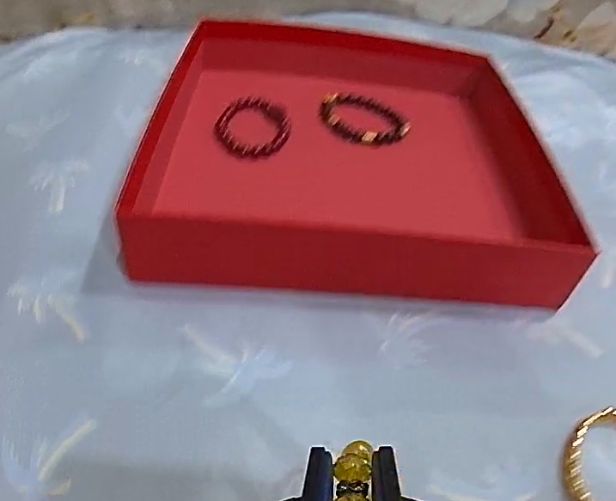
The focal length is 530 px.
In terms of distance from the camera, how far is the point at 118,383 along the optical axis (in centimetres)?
21.6

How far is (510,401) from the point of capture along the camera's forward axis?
0.23m

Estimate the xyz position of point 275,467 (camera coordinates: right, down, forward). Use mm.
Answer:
(-14, 85, 197)

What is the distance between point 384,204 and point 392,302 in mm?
83

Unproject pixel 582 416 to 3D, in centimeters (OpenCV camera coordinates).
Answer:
(13.5, 7.9, 22.7)

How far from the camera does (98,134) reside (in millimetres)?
343

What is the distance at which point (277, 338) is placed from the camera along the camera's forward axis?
243 millimetres

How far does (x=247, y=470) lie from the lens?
195mm

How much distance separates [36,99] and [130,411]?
0.29 m

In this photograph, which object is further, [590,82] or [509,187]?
[590,82]

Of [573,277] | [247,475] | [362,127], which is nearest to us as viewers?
[247,475]

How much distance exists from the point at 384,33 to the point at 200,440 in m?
0.43

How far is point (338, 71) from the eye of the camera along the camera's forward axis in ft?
1.42

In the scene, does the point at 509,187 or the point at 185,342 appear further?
the point at 509,187

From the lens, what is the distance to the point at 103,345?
0.23 meters

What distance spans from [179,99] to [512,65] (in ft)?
1.05

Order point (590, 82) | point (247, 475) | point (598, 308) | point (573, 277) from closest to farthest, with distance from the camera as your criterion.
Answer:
point (247, 475) < point (573, 277) < point (598, 308) < point (590, 82)

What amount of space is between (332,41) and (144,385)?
31.4 cm

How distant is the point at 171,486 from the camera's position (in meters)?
0.19

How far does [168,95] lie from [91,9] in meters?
0.27

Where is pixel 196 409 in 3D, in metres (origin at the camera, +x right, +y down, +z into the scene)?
(-0.048, 0.065, 0.211)

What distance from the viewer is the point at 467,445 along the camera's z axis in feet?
0.69

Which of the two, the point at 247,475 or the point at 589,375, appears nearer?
the point at 247,475
